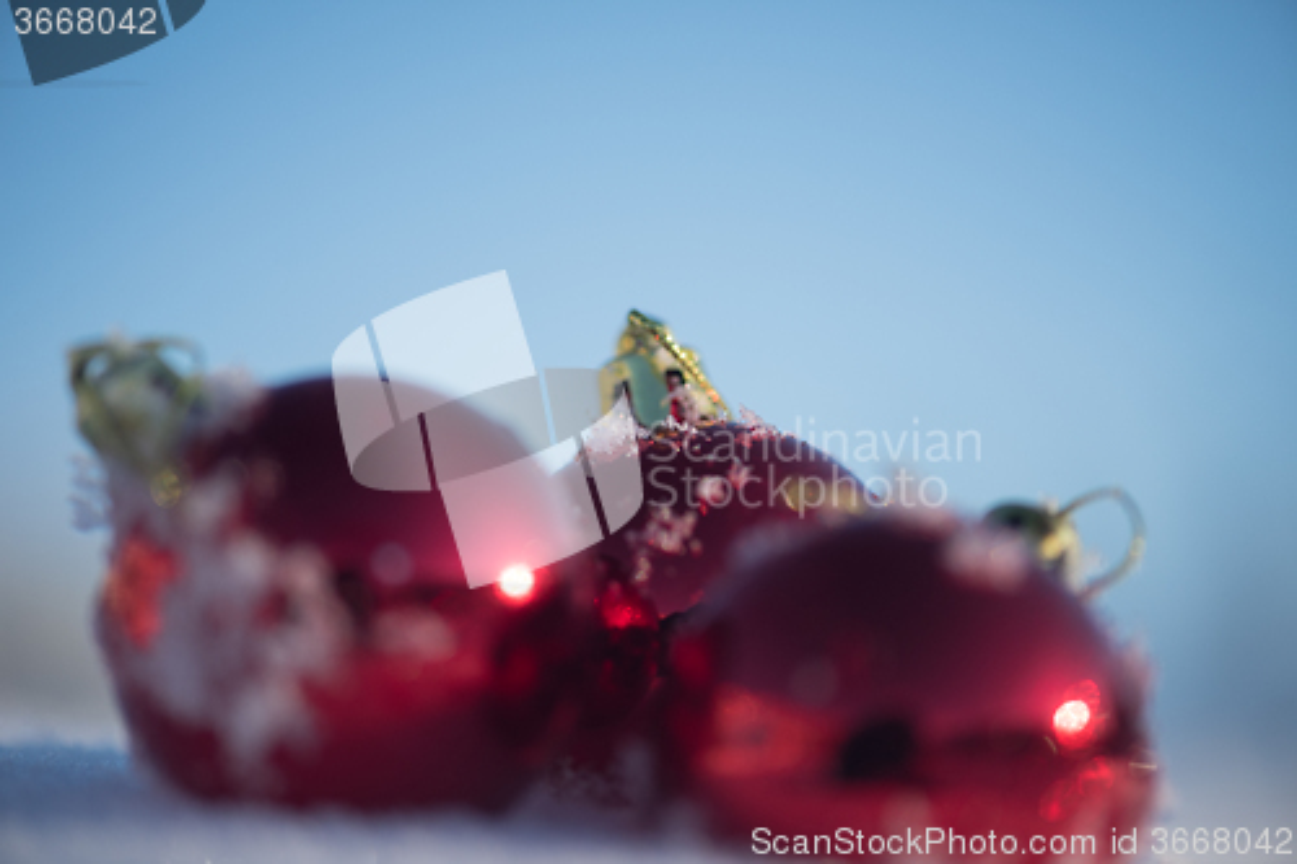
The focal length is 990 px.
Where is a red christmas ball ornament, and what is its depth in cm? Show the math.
Pixel: (312, 608)
Edges: (73, 374), (535, 774)
Apparent span = √((535 - 73)² + (774 - 374)²) = 611 px
Real span ≈ 7.3 cm
Depth = focal length × real span / apparent span = 990 × 7.3 / 611 = 11.8 cm
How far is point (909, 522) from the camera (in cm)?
12.6
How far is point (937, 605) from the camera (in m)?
0.12
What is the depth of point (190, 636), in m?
0.12
